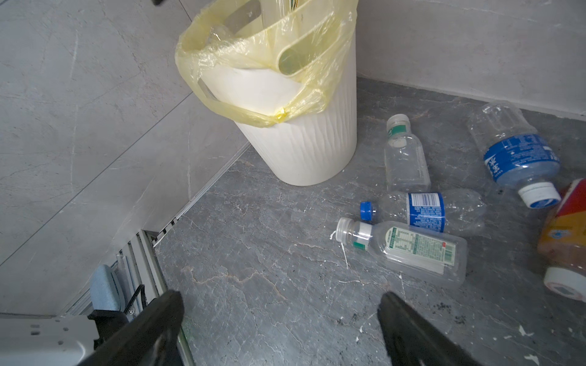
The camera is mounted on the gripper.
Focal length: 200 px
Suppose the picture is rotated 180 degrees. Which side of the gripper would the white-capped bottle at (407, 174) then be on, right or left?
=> left
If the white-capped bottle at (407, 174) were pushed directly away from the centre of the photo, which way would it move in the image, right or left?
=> right
